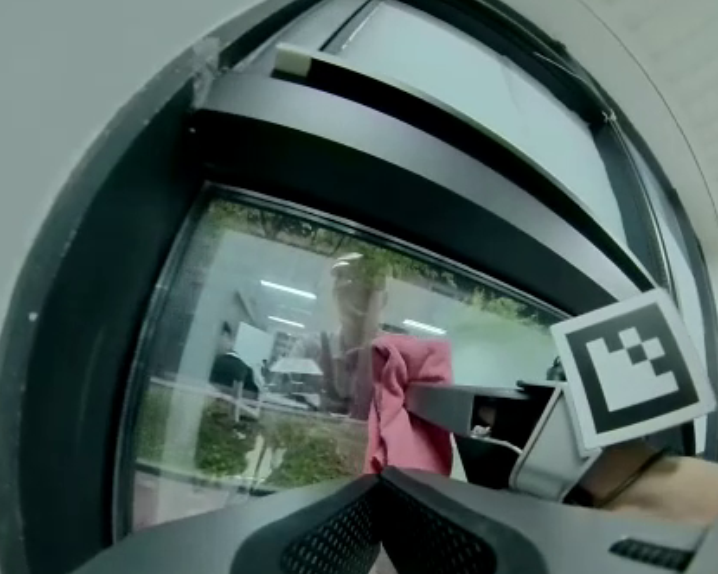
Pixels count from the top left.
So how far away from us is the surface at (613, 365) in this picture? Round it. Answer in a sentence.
The range from the camera to the surface at (613, 365) is 3 in.
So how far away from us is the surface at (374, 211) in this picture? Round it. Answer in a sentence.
The range from the camera to the surface at (374, 211) is 10 in.
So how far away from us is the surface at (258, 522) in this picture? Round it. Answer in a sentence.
The range from the camera to the surface at (258, 522) is 2 in.
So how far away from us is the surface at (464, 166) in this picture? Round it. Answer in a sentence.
The range from the camera to the surface at (464, 166) is 8 in.
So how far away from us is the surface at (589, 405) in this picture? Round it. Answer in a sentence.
The range from the camera to the surface at (589, 405) is 3 in.
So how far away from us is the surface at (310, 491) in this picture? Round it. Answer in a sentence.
The range from the camera to the surface at (310, 491) is 3 in.
